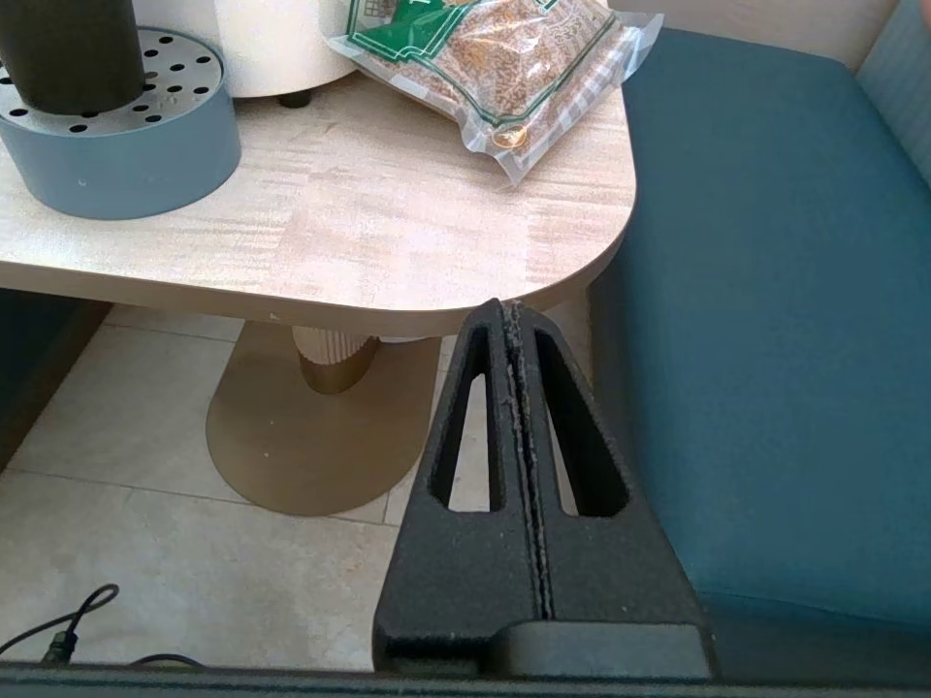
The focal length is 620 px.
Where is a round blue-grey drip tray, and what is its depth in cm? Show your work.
Location: (120, 163)
Endpoints: (10, 155), (231, 101)
Size in pixels = sqrt((231 - 10)^2 + (155 - 101)^2) = 228 px
Physical size ≈ 11.1 cm
Distance from the camera = focal length * physical size / size in pixels = 620 * 11.1 / 228 = 30.2 cm
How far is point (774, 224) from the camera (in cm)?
87.8
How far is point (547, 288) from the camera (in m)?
0.321
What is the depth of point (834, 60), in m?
1.312
